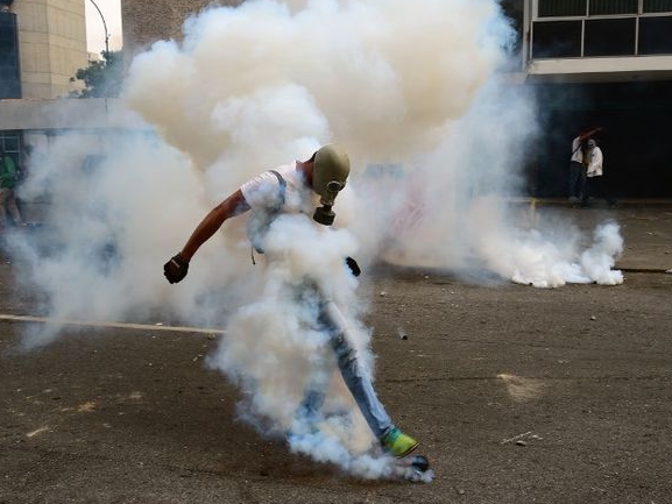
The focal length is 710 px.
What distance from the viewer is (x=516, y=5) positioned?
53.2ft

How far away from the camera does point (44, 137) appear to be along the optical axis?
46.5 ft

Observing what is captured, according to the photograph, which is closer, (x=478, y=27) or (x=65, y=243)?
(x=478, y=27)

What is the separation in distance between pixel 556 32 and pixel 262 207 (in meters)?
13.8

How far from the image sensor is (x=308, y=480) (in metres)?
3.18

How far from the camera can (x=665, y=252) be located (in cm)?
955

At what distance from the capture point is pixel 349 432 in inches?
137

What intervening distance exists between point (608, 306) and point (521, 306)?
0.79 meters

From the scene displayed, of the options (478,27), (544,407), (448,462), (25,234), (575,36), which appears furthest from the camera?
(575,36)

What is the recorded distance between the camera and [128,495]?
10.1 ft

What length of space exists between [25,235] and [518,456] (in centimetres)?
1022

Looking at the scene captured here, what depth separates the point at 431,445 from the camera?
353 cm

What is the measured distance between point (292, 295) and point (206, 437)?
35.0 inches

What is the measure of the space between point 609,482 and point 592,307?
3.50m

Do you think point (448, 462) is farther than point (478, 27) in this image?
No

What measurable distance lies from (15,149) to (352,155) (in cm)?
1102

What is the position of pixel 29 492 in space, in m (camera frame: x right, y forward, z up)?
(-1.33, 3.11, -1.05)

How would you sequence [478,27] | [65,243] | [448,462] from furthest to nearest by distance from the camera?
[65,243], [478,27], [448,462]

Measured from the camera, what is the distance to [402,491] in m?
3.06

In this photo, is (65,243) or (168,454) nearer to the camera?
(168,454)

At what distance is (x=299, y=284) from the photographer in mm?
3437

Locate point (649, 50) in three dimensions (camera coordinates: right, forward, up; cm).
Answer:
(657, 1489, 423)

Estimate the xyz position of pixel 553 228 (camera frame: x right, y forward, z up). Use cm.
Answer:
(340, 1111, 36)
